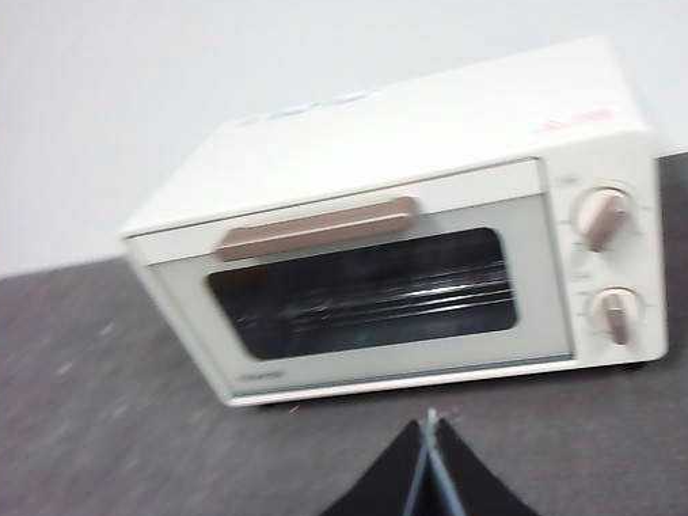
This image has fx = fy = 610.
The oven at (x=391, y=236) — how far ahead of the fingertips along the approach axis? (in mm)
Ignoring sideways offset, the oven at (x=391, y=236) is ahead of the fingertips along the gripper's pointing direction by 289 mm.

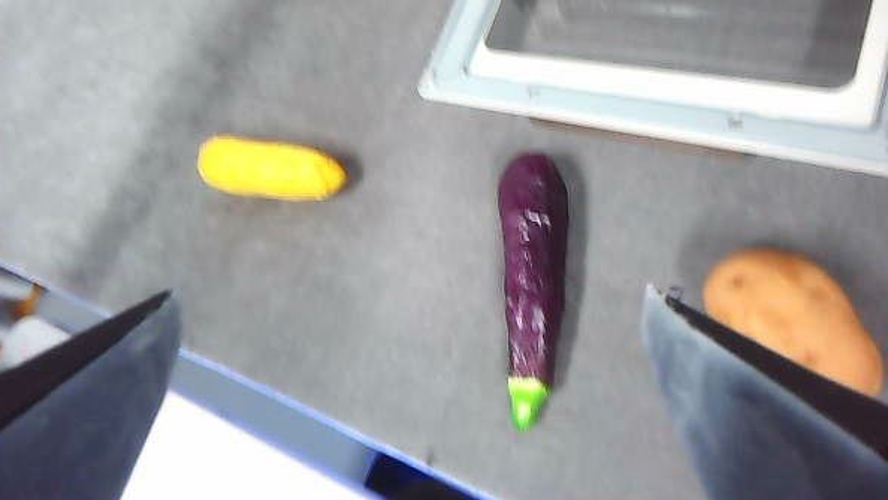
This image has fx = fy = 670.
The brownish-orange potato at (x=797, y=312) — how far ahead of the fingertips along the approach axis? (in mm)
Ignoring sideways offset, the brownish-orange potato at (x=797, y=312) is ahead of the fingertips along the gripper's pointing direction by 160 mm.

